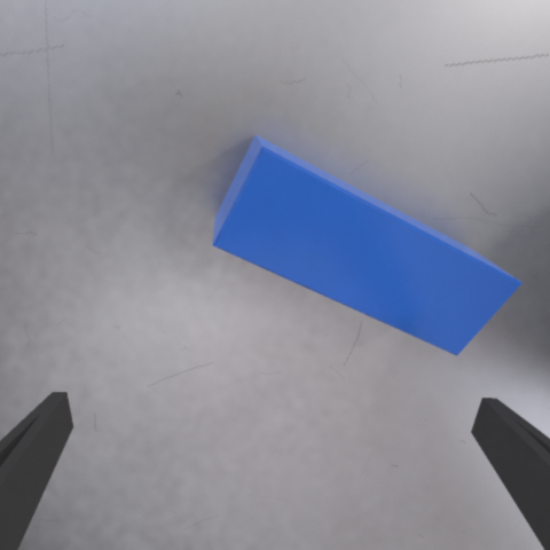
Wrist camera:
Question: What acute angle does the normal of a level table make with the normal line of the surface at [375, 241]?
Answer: 0°

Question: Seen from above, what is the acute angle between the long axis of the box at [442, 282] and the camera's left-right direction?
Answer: 29°

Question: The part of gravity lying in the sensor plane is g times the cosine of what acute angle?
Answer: 64°

